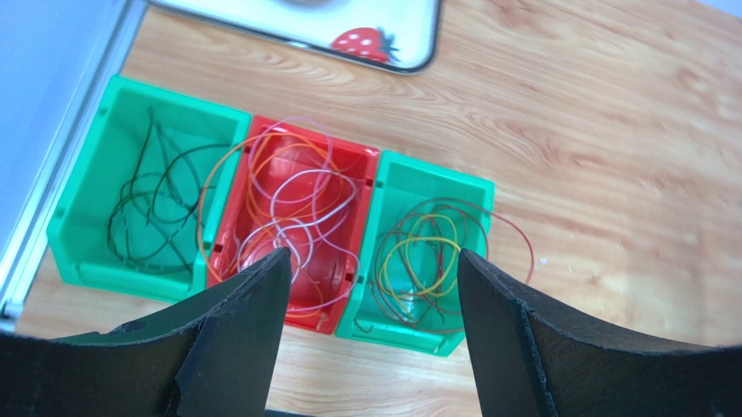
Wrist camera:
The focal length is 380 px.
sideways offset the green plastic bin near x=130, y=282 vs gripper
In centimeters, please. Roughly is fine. 21cm left
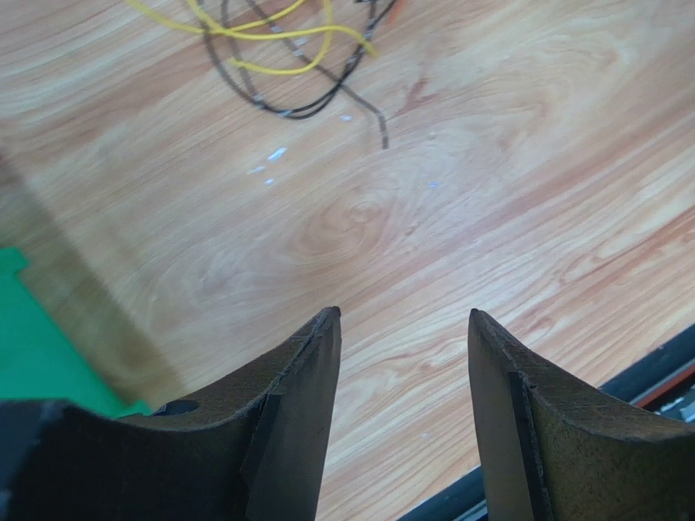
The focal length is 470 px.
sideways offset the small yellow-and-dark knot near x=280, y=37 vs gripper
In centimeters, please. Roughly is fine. 6cm left
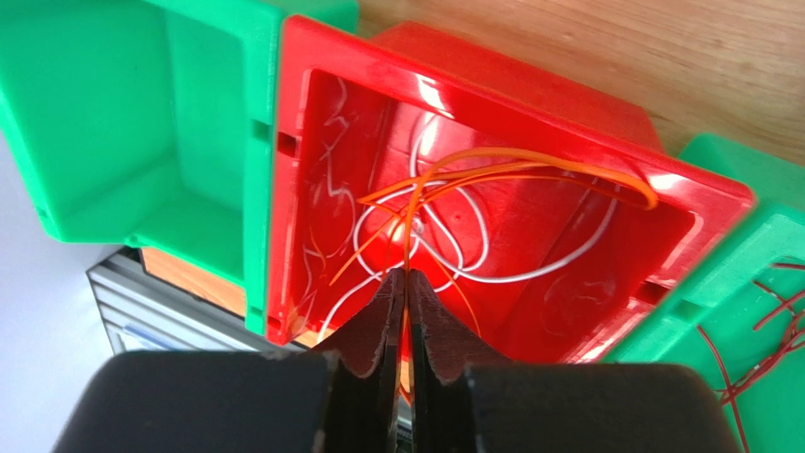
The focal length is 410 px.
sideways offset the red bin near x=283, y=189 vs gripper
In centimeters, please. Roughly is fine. 4cm left
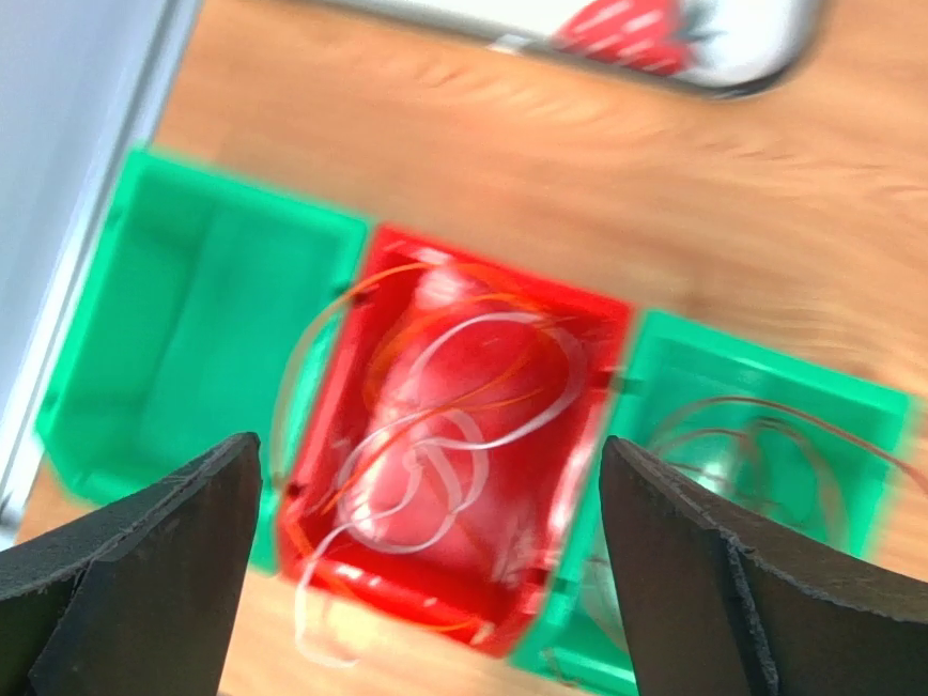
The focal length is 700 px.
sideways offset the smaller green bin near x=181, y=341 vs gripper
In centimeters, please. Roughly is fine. 14cm left
